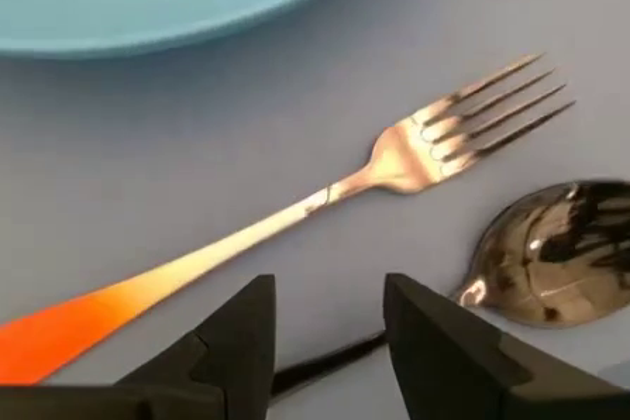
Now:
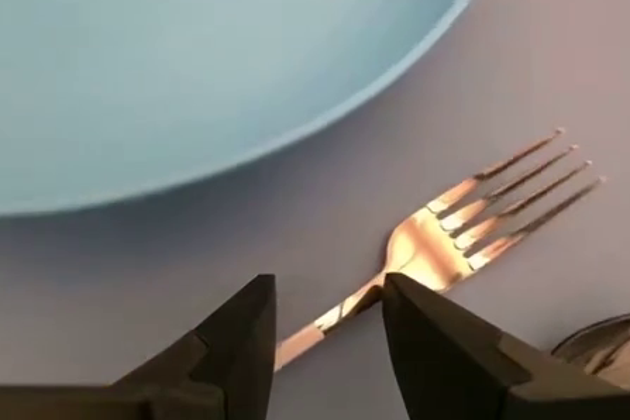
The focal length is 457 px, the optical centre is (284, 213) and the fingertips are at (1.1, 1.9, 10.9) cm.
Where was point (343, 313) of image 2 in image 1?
[330, 198]
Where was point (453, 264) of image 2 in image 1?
[427, 170]
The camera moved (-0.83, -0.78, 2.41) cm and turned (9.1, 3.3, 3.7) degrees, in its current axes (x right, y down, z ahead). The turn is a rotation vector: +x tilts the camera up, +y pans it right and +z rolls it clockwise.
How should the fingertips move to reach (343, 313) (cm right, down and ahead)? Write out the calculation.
In image 1: (330, 198)
Lens distortion: small
Corrected for the turn = (330, 198) rotated by (-9.1, -3.3, -3.7) degrees = (305, 269)
Disparity in y = 269 - 313 = -44 px
Pixels from centre = 269 - 213 = 56 px
Depth = (focal length * move down - pixels from centre * move ahead) / disparity = (457 * (-0.78) - 56 * 2.41) / (-44) = (-356.46 - 134.96) / (-44) = -491.42 / (-44) = 11.2 cm
Right of the camera = (x - centre x) * depth / focal length = (343 - 284) * 11.2 / 457 = 1.4 cm
Down from the camera = (y - centre y) * depth / focal length = (313 - 213) * 11.2 / 457 = 2.5 cm
Offset = (right, down, depth) - fingertips = (1.4, 2.5, 11.2) - (1.1, 1.9, 10.9) = (0.3, 0.6, 0.3) cm
If I closed now, would that point be between the fingertips? yes
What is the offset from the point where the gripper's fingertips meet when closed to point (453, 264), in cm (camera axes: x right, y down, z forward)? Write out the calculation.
In image 1: (427, 170)
Lens distortion: small
Corrected for the turn = (427, 170) rotated by (-9.1, -3.3, -3.7) degrees = (397, 235)
Disparity in x = 397 - 453 = -56 px
Pixels from centre = 397 - 284 = 113 px
Depth = (focal length * move right - pixels from centre * move ahead) / disparity = (457 * (-0.83) - 113 * 2.41) / (-56) = (-379.31 - 272.33) / (-56) = -651.64 / (-56) = 11.6 cm
Right of the camera = (x - centre x) * depth / focal length = (453 - 284) * 11.6 / 457 = 4.3 cm
Down from the camera = (y - centre y) * depth / focal length = (264 - 213) * 11.6 / 457 = 1.3 cm
Offset = (right, down, depth) - fingertips = (4.3, 1.3, 11.6) - (1.1, 1.9, 10.9) = (3.2, -0.6, 0.7) cm
If I closed now, would that point be between the fingertips? maybe
